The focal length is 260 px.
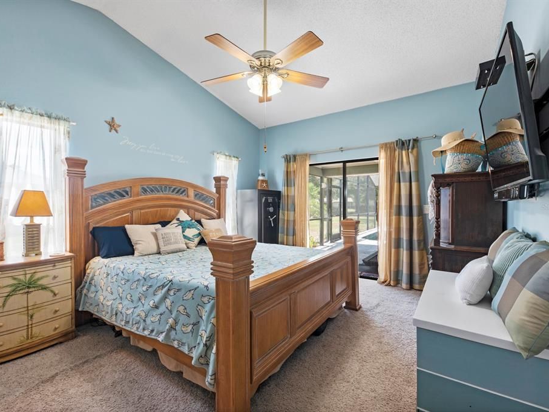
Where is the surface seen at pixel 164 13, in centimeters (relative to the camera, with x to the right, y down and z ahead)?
(-127, -220, 296)

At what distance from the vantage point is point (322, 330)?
2561mm

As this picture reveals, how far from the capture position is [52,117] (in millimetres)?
2586

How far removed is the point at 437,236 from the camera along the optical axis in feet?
8.25

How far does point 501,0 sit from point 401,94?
5.54 ft

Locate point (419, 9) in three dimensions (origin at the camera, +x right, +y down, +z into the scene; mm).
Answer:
(1362, -1850, 2516)

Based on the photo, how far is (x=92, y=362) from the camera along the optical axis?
2.07 meters

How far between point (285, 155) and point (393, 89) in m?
2.11

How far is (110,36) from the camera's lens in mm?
3134

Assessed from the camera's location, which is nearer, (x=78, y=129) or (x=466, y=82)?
(x=78, y=129)

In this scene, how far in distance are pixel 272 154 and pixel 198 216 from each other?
7.20 feet

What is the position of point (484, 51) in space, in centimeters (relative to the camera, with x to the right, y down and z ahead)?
(234, -173, 299)

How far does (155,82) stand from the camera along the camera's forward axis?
11.8ft

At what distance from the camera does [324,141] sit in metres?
4.84

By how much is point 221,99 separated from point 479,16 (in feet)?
11.7

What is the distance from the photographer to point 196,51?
11.4 feet

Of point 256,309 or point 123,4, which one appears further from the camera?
point 123,4

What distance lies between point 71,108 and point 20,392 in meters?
2.60

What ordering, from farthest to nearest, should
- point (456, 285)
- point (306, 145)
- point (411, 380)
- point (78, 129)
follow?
1. point (306, 145)
2. point (78, 129)
3. point (411, 380)
4. point (456, 285)

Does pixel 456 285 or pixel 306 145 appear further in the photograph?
pixel 306 145

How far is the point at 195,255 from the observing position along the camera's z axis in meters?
2.83

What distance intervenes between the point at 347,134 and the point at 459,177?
96.7 inches

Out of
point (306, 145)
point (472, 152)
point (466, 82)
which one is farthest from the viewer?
point (306, 145)
